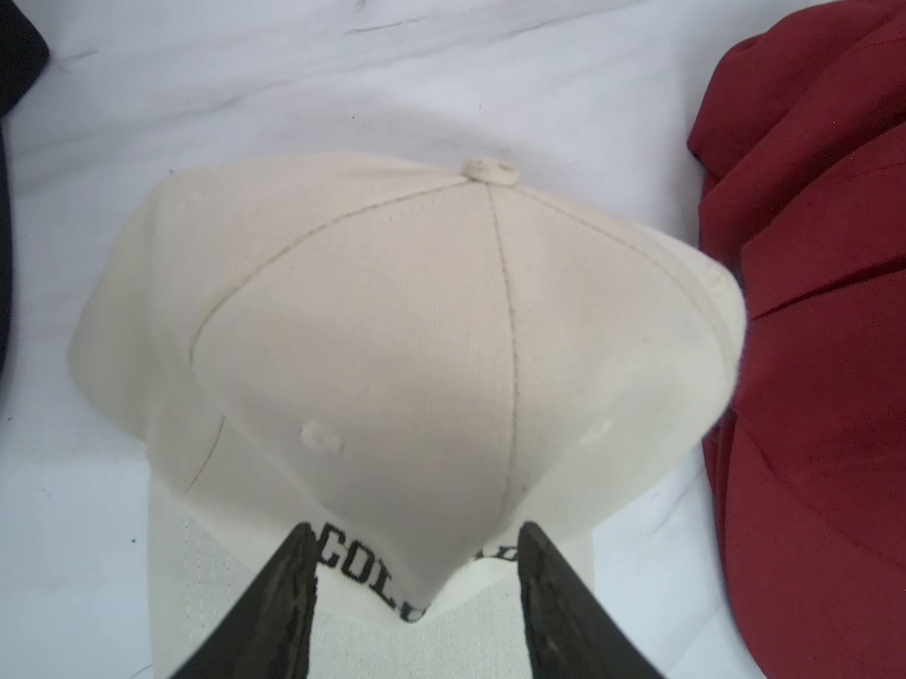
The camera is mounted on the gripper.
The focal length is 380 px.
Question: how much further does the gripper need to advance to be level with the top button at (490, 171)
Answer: It's 0.036 m.

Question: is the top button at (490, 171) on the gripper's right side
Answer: yep

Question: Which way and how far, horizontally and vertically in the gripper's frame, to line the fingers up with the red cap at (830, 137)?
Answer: Aligning the claw with the red cap at (830, 137) in gripper coordinates takes 0.164 m to the right and 0.084 m up.

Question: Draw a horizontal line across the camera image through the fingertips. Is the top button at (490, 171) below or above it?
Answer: The top button at (490, 171) appears above the fingertips in the camera image.

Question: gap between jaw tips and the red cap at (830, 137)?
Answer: Around 0.212 m to the red cap at (830, 137).

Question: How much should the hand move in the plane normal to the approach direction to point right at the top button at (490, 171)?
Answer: It's 0.017 m to the right and 0.079 m up.

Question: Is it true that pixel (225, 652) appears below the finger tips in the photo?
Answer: Yep.

